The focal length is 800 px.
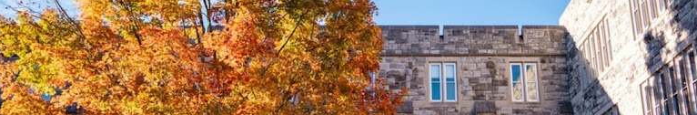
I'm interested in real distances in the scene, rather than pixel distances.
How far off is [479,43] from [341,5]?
10.2m

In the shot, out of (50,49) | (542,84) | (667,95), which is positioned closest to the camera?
(50,49)

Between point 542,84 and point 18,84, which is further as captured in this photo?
point 542,84

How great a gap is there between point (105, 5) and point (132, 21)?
0.45 metres

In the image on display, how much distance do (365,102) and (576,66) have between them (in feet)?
31.6

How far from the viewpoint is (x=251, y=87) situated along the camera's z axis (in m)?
10.1

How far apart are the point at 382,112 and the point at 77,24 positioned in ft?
14.6

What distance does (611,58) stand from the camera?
55.0 ft

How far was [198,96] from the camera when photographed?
10.0 m

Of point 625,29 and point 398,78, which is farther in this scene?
point 398,78

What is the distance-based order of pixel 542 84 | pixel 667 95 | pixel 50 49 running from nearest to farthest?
pixel 50 49 → pixel 667 95 → pixel 542 84

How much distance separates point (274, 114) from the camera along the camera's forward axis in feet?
33.0

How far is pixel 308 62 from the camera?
438 inches

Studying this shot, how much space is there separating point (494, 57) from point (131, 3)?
37.9 feet

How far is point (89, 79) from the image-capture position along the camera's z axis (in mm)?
10719

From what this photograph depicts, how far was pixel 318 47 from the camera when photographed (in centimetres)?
1121

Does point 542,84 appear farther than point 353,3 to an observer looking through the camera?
Yes

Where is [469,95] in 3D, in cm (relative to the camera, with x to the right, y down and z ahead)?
(305, 96, 2024)

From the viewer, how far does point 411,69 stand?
20.7 m

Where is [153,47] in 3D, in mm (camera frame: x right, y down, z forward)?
(-2509, -124, 10464)

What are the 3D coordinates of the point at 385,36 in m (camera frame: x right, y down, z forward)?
(0.97, -0.56, 21.00)

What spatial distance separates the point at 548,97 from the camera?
66.3ft

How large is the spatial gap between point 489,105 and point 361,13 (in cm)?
956
